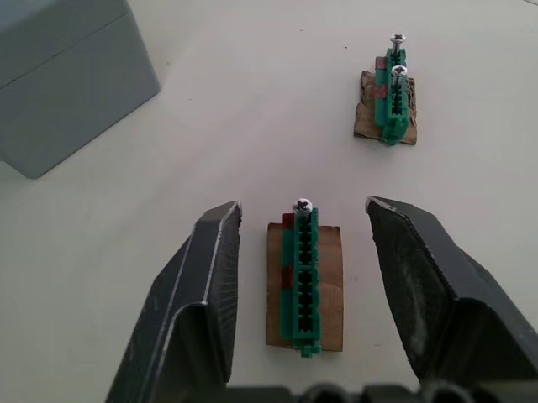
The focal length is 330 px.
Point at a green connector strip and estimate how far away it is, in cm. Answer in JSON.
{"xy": [391, 102], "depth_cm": 13.9}
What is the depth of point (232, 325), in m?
0.075
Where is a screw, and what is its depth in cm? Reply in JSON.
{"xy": [398, 38], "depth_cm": 14.6}
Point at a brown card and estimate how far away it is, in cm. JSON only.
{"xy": [331, 276], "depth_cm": 11.4}
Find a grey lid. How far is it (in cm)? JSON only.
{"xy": [38, 28], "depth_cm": 10.9}
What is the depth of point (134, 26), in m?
0.133
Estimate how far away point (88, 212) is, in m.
0.139
